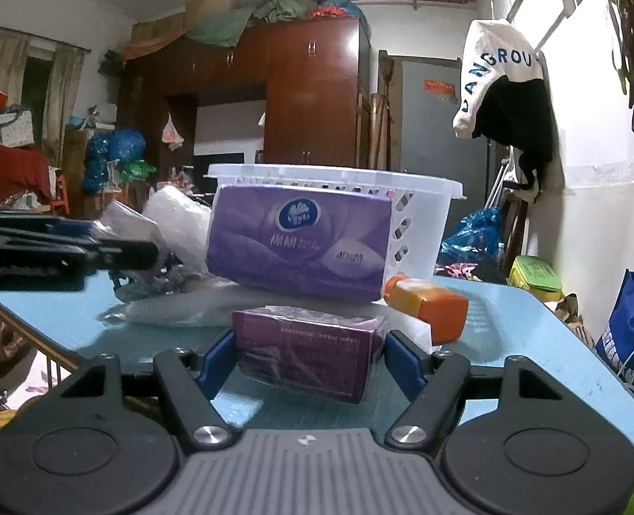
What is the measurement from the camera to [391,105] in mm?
2739

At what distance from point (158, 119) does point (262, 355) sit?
3517mm

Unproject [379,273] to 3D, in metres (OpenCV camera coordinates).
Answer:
(0.037, 0.009, 0.195)

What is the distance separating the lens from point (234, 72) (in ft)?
8.60

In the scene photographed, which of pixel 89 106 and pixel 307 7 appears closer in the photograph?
pixel 307 7

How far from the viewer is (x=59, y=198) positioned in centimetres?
268.5

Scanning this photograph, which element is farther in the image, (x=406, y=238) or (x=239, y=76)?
(x=239, y=76)

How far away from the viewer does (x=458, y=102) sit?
2445 millimetres

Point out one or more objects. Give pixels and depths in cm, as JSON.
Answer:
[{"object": "dark purple box", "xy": [307, 352], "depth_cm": 12.8}, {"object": "orange-capped bottle", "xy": [428, 302], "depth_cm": 24.2}, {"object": "white slotted basket", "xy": [410, 221], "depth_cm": 30.4}, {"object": "large purple tissue pack", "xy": [297, 241], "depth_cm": 20.9}]

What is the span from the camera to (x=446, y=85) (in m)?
2.44

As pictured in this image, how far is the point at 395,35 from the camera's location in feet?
8.74

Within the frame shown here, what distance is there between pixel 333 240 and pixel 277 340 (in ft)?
0.29

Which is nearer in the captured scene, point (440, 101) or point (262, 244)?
point (262, 244)

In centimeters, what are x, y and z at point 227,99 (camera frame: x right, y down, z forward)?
(-89.0, -158.2, 305.0)

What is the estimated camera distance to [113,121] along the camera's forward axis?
10.222 feet

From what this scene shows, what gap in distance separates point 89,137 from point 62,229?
362.6 cm

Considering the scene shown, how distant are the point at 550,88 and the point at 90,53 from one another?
440.5 cm

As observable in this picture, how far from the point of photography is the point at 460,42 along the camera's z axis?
248.3 centimetres
